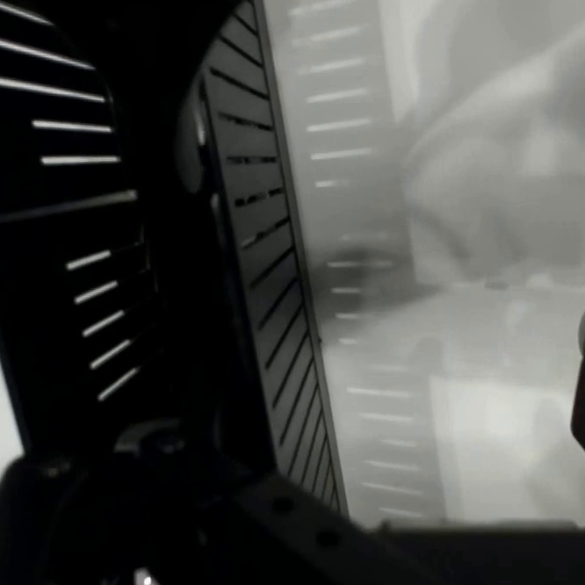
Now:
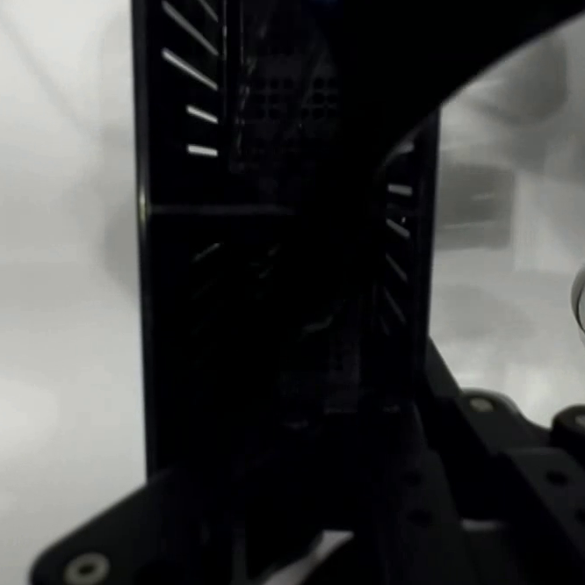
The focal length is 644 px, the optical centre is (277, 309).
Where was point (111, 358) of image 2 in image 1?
hidden
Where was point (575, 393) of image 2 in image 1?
hidden
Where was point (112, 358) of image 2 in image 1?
hidden
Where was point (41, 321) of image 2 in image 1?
hidden
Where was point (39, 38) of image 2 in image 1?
hidden
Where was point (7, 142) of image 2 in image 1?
out of view
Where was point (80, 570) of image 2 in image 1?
on the gripper
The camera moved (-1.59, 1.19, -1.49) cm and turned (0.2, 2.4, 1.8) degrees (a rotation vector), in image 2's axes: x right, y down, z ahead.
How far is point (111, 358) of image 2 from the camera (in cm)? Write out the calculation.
Same point in image 1: hidden, so can't triangulate
Depth by eye ~ 29.2 cm
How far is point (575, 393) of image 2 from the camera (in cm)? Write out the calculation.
Same point in image 1: hidden, so can't triangulate
Depth by eye ~ 26.2 cm
